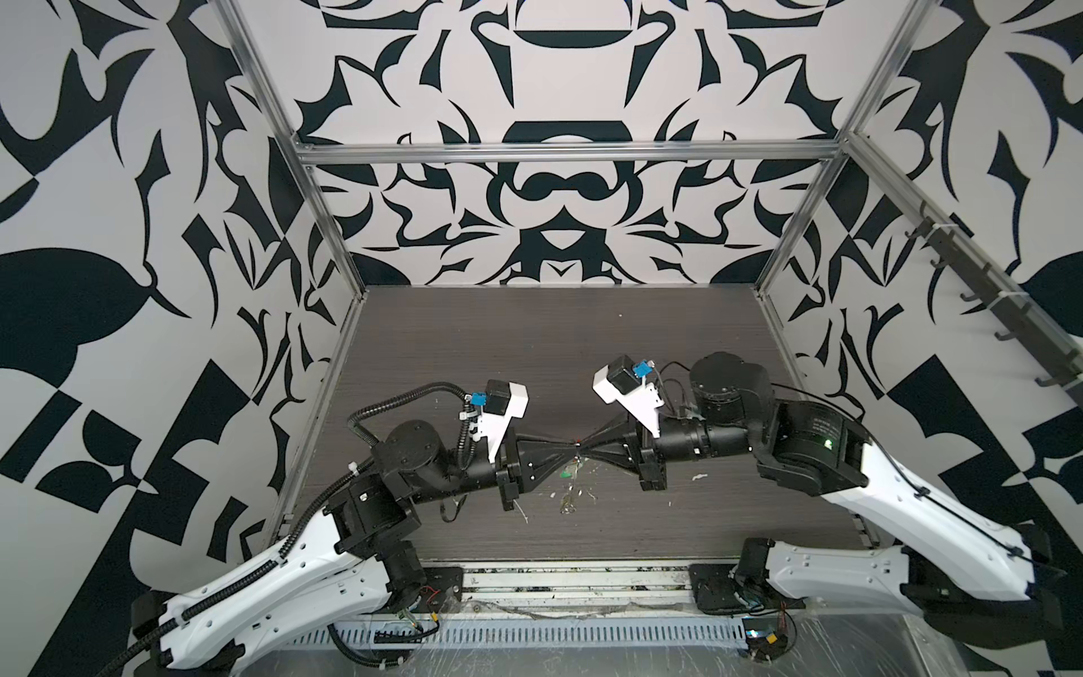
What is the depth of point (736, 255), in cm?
119.5
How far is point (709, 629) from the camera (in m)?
0.718
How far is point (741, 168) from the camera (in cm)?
100.4
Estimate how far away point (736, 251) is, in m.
1.185
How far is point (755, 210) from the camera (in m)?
1.093
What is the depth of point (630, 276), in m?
1.264
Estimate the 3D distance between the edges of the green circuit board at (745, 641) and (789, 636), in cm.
7.6
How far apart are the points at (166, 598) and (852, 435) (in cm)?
70.6
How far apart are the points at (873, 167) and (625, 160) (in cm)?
48.5
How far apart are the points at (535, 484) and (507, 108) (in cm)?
75.1
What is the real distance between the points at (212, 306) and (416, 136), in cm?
52.7
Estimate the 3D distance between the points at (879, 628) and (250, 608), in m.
0.931
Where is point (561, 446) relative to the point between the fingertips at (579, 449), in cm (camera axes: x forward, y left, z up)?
-0.7, 2.2, 0.6
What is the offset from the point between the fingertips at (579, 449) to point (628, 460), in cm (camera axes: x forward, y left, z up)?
-2.8, -5.6, -0.5
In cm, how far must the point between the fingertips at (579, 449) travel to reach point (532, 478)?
6.7
